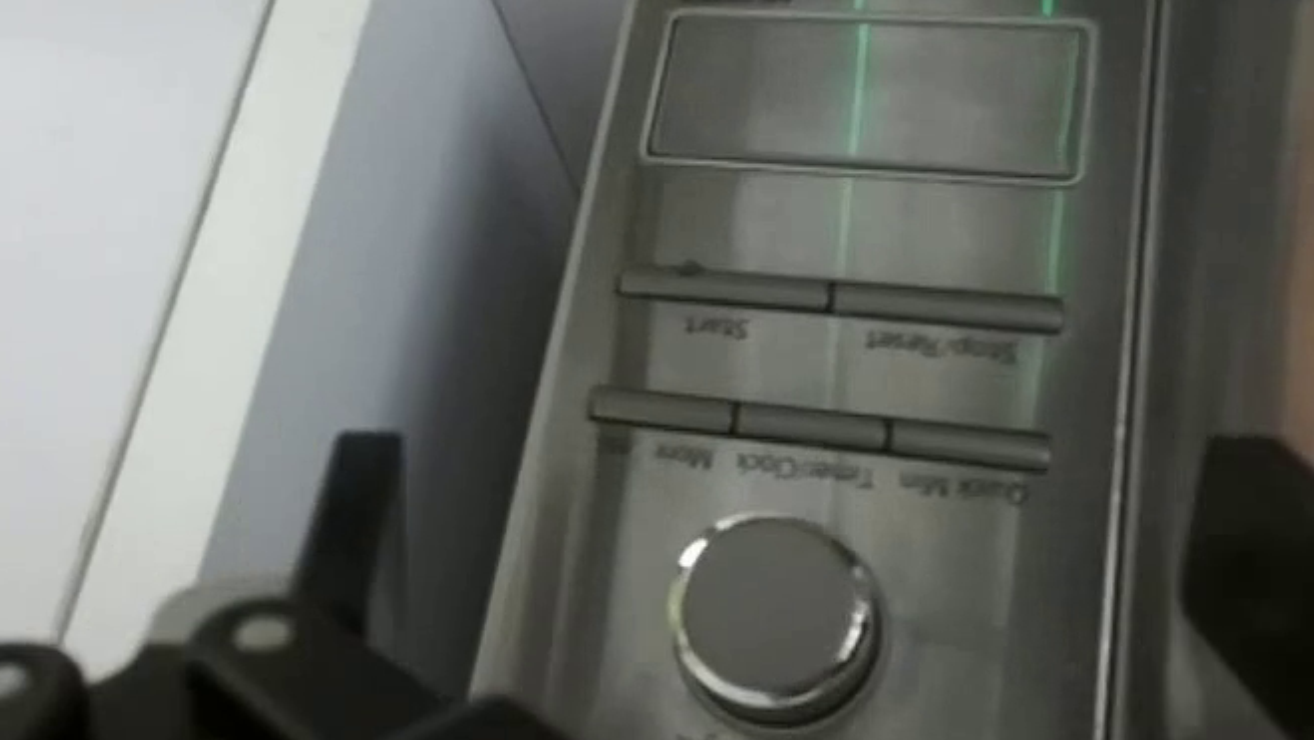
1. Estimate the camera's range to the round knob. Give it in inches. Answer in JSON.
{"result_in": 7.9}
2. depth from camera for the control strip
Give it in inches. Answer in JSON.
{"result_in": 9.0}
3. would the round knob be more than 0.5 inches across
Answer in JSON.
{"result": true}
